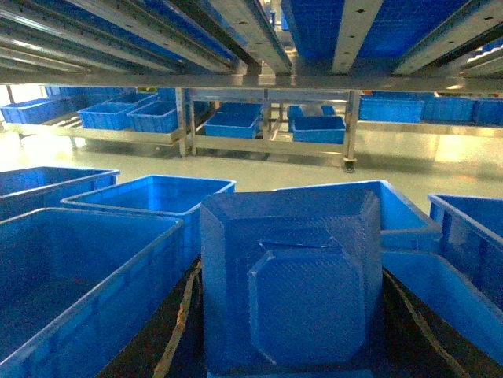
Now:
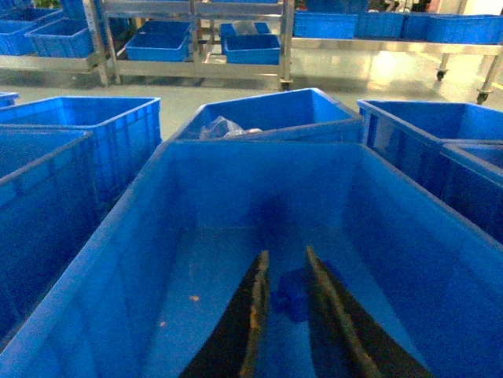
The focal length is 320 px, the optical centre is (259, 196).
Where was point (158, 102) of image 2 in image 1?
[234, 186]
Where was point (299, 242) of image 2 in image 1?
hidden
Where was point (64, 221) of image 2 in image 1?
[152, 304]
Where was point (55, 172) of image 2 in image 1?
[153, 259]
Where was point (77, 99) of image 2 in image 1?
[165, 178]
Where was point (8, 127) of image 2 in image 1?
[115, 209]
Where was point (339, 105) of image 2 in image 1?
[412, 207]
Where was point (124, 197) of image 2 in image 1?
hidden
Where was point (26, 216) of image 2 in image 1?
[127, 303]
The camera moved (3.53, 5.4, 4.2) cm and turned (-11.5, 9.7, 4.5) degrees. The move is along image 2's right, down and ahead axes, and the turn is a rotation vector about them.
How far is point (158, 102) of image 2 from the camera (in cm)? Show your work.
Same point in image 1: (234, 186)
Lens distortion: small
Corrected for the turn = (234, 186) rotated by (11.5, -9.7, -4.5) degrees = (173, 123)
Parallax in y = 123 - 102 = 21 px
Pixels from centre = 123 - 196 = -73 px
Depth = (focal length · move down - pixels from centre · move ahead) / parallax = (320 · 5.4 - (-73) · 4.2) / 21 = (1728 - (-306.6)) / 21 = 2034.6 / 21 = 96.9 cm
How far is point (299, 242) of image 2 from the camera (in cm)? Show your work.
Same point in image 1: hidden, so can't triangulate
Depth by eye ≈ 53.5 cm
